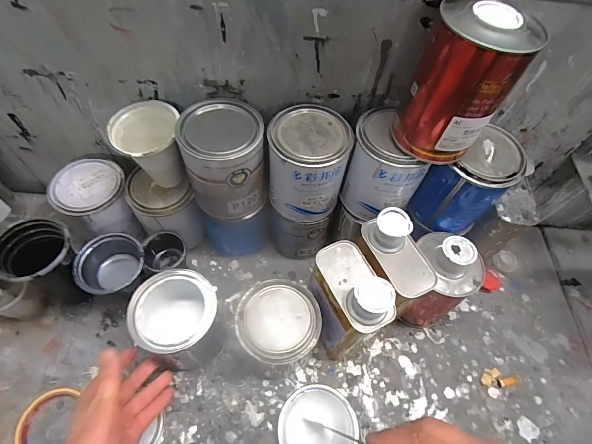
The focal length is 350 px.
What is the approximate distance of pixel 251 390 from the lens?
0.513 m

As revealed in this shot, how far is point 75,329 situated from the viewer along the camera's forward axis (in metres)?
0.546

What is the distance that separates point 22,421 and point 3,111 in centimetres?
44.4

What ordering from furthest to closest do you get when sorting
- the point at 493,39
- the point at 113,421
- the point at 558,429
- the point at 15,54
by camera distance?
the point at 558,429 → the point at 15,54 → the point at 113,421 → the point at 493,39

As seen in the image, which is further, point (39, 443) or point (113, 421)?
point (39, 443)

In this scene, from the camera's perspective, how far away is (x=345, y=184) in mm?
508

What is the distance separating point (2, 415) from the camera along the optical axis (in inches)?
18.79

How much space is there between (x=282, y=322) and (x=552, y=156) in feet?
1.632

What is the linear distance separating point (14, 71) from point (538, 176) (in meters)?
0.807

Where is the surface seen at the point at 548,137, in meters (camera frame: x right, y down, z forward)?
(0.376, -0.126, 0.514)

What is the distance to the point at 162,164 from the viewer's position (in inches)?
19.11

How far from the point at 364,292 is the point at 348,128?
0.689ft

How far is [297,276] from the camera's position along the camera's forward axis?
0.615 meters

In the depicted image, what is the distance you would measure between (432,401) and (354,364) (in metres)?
0.126

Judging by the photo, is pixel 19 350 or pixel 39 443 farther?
pixel 19 350

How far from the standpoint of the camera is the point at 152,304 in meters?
0.520

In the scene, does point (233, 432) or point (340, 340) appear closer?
point (233, 432)

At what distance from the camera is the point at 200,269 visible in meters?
0.609

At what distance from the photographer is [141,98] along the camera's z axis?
48.1cm

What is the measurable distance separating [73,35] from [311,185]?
13.42 inches

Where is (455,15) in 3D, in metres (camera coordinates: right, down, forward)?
(0.147, -0.191, 0.319)

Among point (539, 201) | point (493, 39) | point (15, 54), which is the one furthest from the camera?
point (539, 201)

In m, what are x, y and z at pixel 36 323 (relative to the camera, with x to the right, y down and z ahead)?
(-0.409, 0.160, 0.544)
